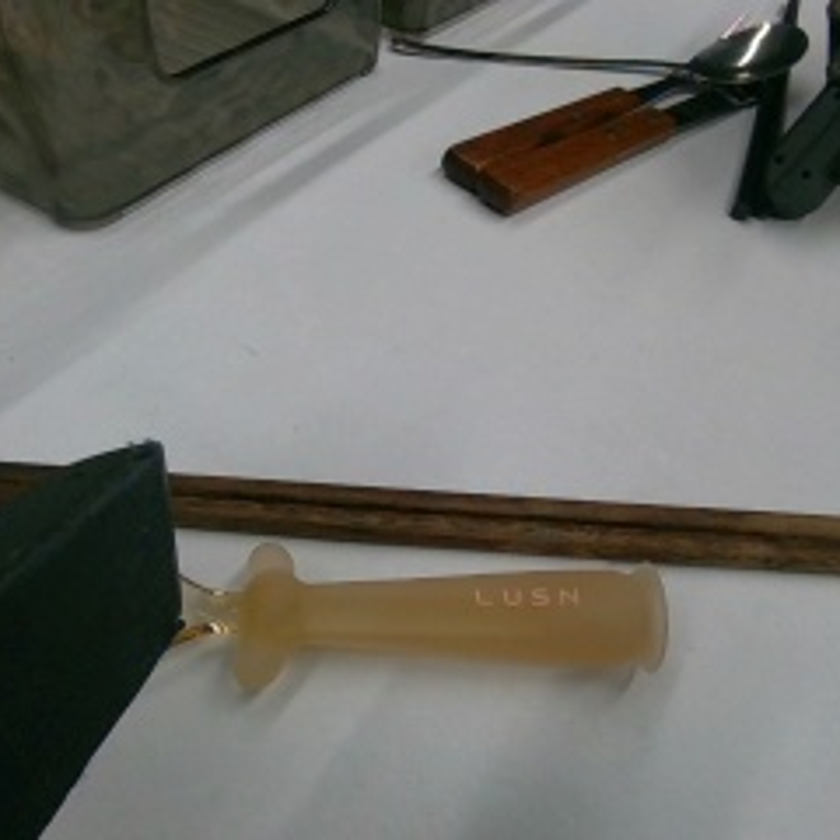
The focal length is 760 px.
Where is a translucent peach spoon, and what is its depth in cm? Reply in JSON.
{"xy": [530, 617], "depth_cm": 14.1}
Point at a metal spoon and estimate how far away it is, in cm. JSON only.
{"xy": [757, 50], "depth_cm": 32.4}
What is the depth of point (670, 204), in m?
0.268
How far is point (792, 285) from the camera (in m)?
0.249
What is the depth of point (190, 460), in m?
0.170
